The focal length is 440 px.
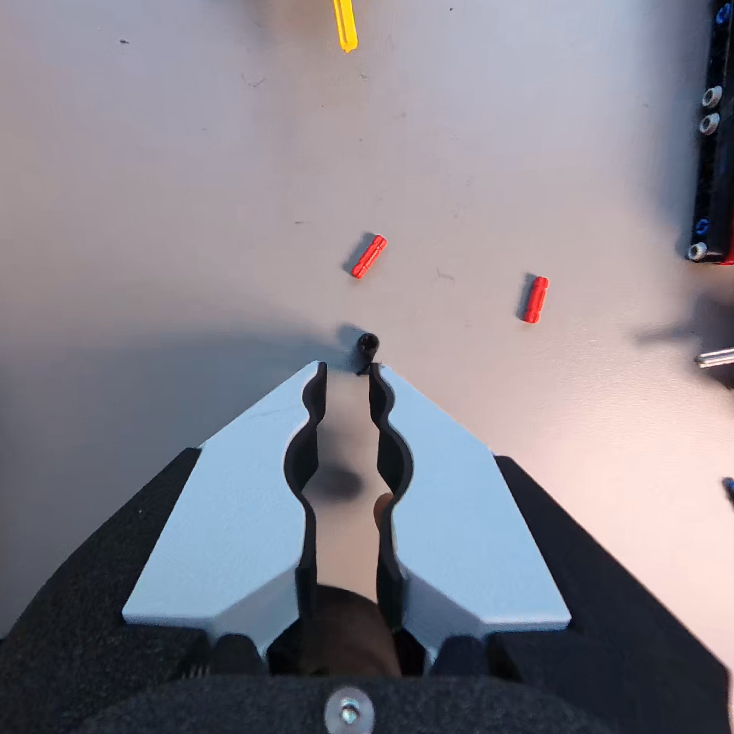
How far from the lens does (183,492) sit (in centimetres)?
8.1

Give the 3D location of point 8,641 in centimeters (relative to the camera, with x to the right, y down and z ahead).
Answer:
(-5.0, 3.8, 5.6)

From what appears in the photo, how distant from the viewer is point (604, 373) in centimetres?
16.2

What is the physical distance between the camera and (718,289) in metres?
0.163

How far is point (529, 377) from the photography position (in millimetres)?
161

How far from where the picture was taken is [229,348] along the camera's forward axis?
6.09 inches

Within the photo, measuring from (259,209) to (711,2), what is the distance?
0.529 feet

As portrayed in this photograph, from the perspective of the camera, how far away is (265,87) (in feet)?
0.500

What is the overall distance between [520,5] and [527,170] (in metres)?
0.050

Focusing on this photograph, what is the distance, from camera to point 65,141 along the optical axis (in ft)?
0.490

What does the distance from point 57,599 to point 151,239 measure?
12.3cm

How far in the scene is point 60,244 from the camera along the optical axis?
0.150m

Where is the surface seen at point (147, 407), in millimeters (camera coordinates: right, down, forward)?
(-78, 15, 154)

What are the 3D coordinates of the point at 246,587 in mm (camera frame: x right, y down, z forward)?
(-18, 34, 63)

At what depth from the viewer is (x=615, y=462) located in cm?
16.4
